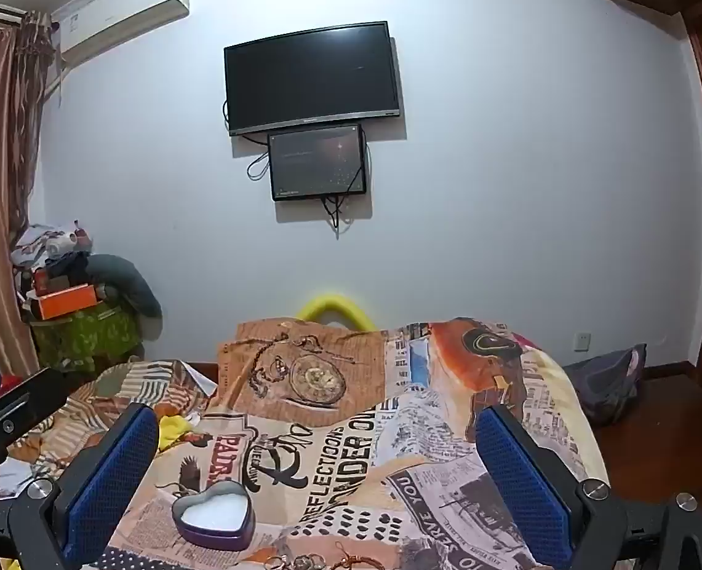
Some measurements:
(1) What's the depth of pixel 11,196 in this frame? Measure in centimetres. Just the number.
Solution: 145.3
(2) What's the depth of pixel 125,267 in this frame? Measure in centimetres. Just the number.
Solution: 157.0
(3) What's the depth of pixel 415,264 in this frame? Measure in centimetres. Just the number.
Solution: 161.3
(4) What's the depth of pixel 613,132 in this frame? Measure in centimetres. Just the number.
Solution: 135.7
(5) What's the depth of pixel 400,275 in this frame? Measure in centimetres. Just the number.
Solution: 163.1
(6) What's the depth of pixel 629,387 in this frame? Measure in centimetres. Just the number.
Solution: 125.5
